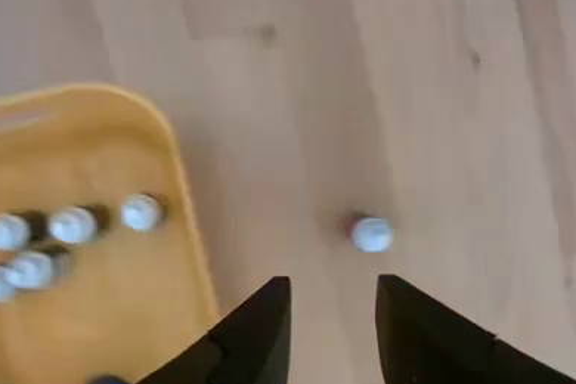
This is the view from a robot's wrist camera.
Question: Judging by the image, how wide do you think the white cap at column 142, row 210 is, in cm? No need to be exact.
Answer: ~2 centimeters.

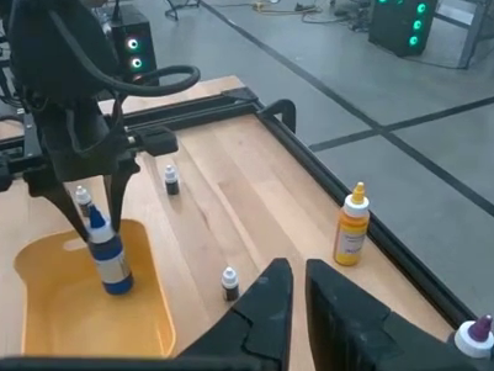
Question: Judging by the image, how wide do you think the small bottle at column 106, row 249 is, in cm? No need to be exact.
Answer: ~3 centimeters.

